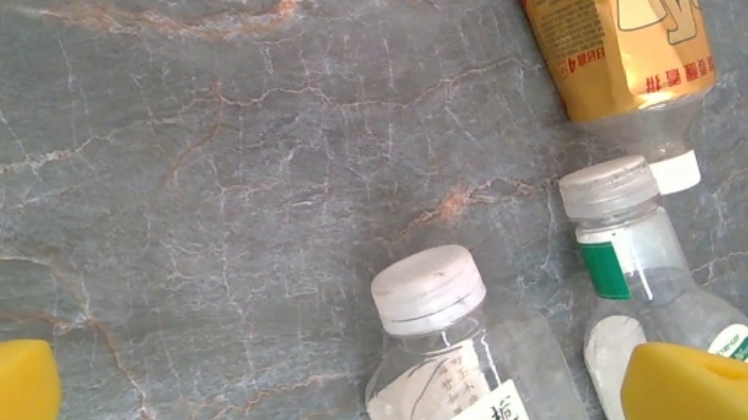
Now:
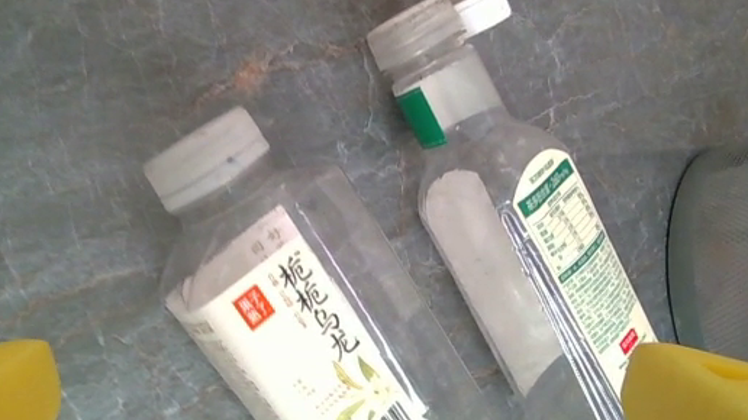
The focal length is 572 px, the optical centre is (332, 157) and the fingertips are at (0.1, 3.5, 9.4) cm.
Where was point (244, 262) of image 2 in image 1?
[462, 398]
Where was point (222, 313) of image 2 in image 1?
out of view
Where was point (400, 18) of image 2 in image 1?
[602, 175]
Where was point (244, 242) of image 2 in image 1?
[463, 379]
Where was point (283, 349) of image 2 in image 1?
out of view
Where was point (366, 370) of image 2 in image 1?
out of view
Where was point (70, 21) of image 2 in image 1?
[321, 145]
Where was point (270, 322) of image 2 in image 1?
out of view
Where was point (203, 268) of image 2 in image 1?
[425, 397]
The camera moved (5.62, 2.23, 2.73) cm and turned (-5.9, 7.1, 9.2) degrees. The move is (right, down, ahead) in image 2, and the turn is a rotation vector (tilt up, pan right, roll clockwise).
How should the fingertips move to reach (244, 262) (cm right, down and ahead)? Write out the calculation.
Match in image 1: (462, 398)
Lens distortion: small
With the camera's turn undone = (462, 398) rotated by (5.9, -7.1, -9.2) degrees = (416, 310)
Parallax in x = 416 - 244 = 172 px
Pixels from centre = 416 - 332 = 84 px
Depth = (focal length * move right - pixels from centre * move ahead) / parallax = (572 * 5.62 - 84 * 2.73) / 172 = (3214.64 - 229.32) / 172 = 2985.32 / 172 = 17.4 cm
Right of the camera = (x - centre x) * depth / focal length = (244 - 332) * 17.4 / 572 = -2.7 cm
Down from the camera = (y - centre y) * depth / focal length = (262 - 157) * 17.4 / 572 = 3.2 cm
From the fingertips = (right, down, depth) - fingertips = (-2.7, 3.2, 17.4) - (0.1, 3.5, 9.4) = (-2.8, -0.3, 8.0) cm
Between the fingers? no
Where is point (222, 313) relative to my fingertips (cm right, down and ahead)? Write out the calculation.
Match in image 1: out of view, so can't triangulate
Depth by eye ~ 16.8 cm
Right of the camera = (x - centre x) * depth / focal length = (222 - 332) * 16.8 / 572 = -3.2 cm
Down from the camera = (y - centre y) * depth / focal length = (313 - 157) * 16.8 / 572 = 4.6 cm
From the fingertips = (right, down, depth) - fingertips = (-3.2, 4.6, 16.8) - (0.1, 3.5, 9.4) = (-3.3, 1.1, 7.4) cm
Between the fingers? no
